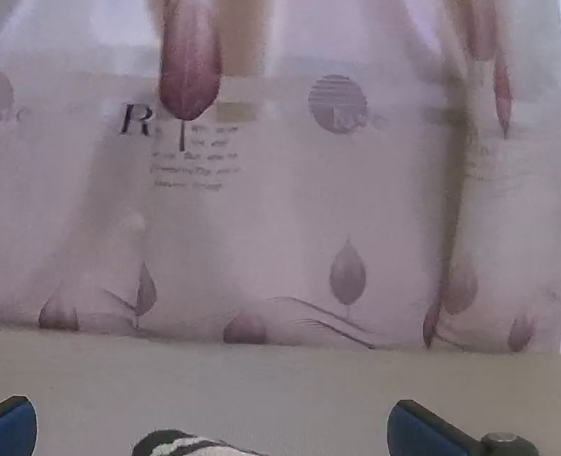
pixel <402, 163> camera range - 69.2 cm
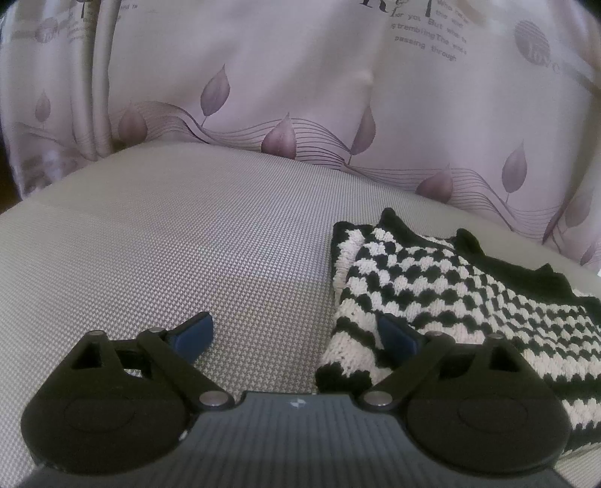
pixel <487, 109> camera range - 29.7 cm
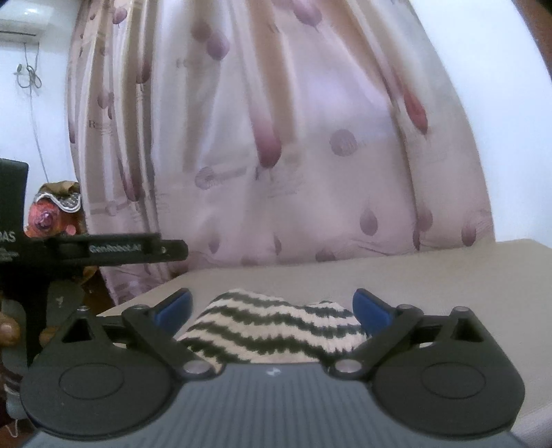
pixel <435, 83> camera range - 51.4 cm
